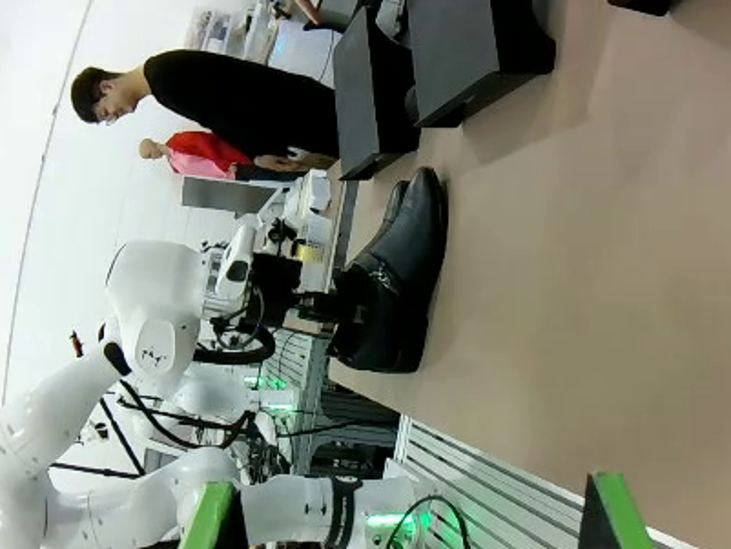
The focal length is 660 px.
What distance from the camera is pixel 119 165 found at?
490.1 centimetres

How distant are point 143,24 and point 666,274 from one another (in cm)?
559.5

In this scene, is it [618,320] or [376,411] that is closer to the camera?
[618,320]

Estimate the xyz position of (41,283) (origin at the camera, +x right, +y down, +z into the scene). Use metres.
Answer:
(-2.434, 0.041, 4.565)

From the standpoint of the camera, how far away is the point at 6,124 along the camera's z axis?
4.643 metres

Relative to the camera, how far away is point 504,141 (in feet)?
2.326

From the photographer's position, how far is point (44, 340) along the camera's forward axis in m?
4.504

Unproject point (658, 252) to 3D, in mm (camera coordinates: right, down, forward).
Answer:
(207, -17, 437)

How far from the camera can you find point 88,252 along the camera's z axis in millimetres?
4720

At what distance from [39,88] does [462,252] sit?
5.091 meters

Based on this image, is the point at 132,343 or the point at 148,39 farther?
the point at 148,39

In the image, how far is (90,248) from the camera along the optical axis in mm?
4729

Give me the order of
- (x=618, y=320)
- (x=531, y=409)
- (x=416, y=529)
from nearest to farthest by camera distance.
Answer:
(x=618, y=320), (x=531, y=409), (x=416, y=529)

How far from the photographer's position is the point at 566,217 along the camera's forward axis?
0.565 m

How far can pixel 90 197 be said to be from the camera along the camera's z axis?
188.77 inches

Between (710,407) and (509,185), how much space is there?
371mm

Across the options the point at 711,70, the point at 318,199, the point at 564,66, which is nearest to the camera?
the point at 711,70

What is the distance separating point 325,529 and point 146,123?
4.656 metres

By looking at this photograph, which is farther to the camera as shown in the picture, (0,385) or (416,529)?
(0,385)

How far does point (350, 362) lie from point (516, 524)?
297mm

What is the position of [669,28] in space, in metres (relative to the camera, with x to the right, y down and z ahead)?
(0.235, -0.196, 0.457)

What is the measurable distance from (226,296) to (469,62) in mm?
390

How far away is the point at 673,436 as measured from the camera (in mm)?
386
